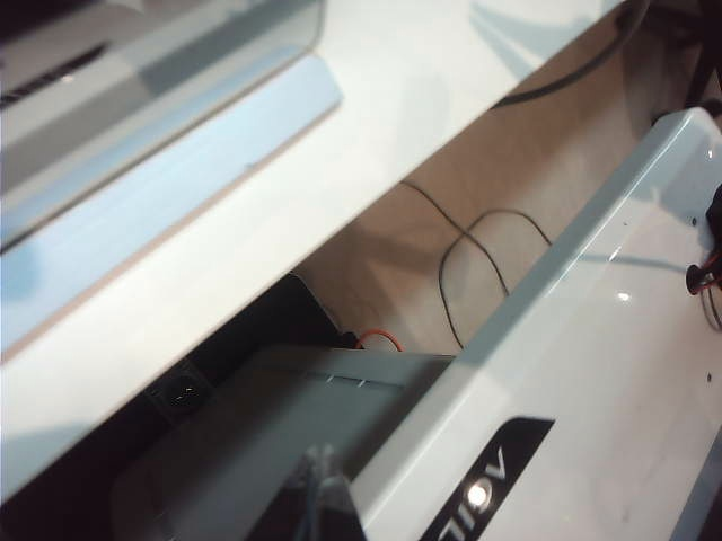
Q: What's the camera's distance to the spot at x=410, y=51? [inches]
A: It's 7.6in away.
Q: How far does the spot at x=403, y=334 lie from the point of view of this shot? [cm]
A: I'd say 100.1cm.
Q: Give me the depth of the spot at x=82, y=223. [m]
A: It's about 0.125m away.
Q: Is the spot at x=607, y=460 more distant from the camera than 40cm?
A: No
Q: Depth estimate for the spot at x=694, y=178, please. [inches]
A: About 12.7in.
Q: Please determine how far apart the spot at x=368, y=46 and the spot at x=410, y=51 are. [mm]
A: Close to 20mm.
